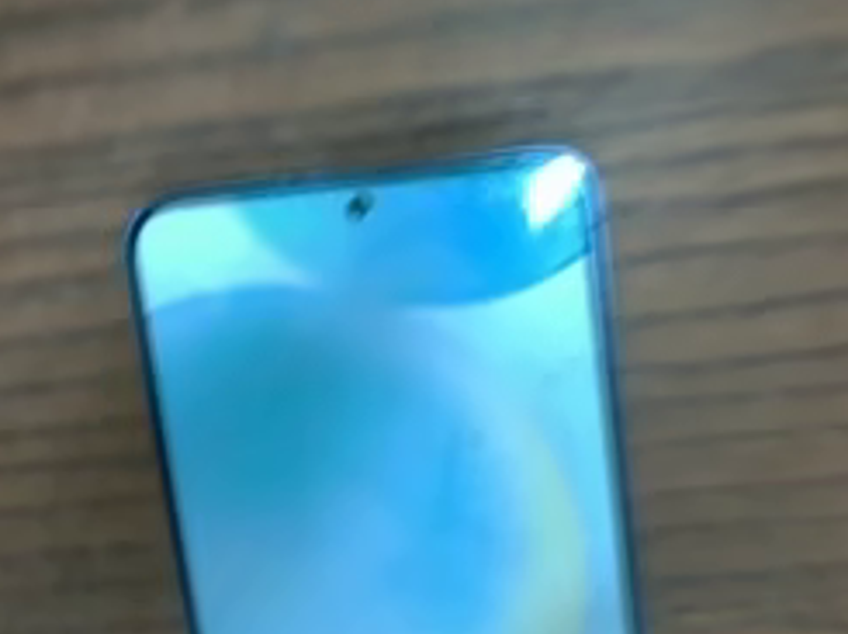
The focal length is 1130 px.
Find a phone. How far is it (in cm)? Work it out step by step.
Location: (406, 562)
Edges: (191, 622), (632, 575)
Size in pixels = sqrt((632 - 191)^2 + (622 - 575)^2) = 443 px
Real size ≈ 7.4 cm
Distance from the camera = focal length * real size / size in pixels = 1130 * 7.4 / 443 = 18.9 cm
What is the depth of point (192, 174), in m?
0.18
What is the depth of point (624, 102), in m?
0.19
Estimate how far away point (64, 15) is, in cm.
17.7
